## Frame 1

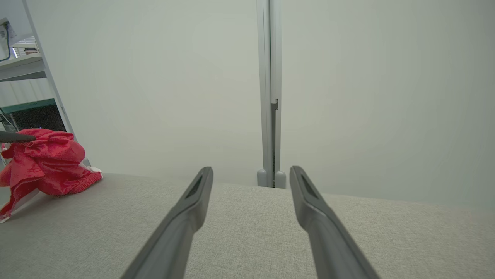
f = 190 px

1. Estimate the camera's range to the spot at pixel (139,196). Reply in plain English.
The depth at the spot at pixel (139,196) is 15.0 in.
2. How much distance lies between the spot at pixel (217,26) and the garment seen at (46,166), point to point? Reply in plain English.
distance from the spot at pixel (217,26) to the garment seen at (46,166) is roughly 22.1 in
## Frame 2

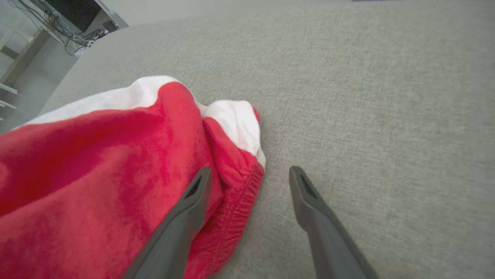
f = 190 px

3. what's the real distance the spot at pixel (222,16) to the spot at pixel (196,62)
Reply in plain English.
The 3D distance between the spot at pixel (222,16) and the spot at pixel (196,62) comes to 3.8 in.
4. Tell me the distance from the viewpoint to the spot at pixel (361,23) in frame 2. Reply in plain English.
The camera is separated from the spot at pixel (361,23) in frame 2 by 6.4 in.
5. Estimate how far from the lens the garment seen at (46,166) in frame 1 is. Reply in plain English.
Seen from the camera, the garment seen at (46,166) in frame 1 lies at a depth of 13.8 in.
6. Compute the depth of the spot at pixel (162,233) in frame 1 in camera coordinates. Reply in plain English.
The distance between the lens and the spot at pixel (162,233) in frame 1 is 2.6 in.
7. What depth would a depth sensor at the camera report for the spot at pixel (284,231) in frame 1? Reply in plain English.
In camera coordinates, the spot at pixel (284,231) in frame 1 has a depth of 10.5 in.
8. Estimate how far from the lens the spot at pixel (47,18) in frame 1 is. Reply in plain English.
By my estimate, the spot at pixel (47,18) in frame 1 is 28.7 in from the camera.
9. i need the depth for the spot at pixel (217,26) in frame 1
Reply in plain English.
Seen from the camera, the spot at pixel (217,26) in frame 1 lies at a depth of 22.9 in.
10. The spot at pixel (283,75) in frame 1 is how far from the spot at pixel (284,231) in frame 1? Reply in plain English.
The 3D distance between the spot at pixel (284,231) in frame 1 and the spot at pixel (283,75) in frame 1 comes to 18.6 in.
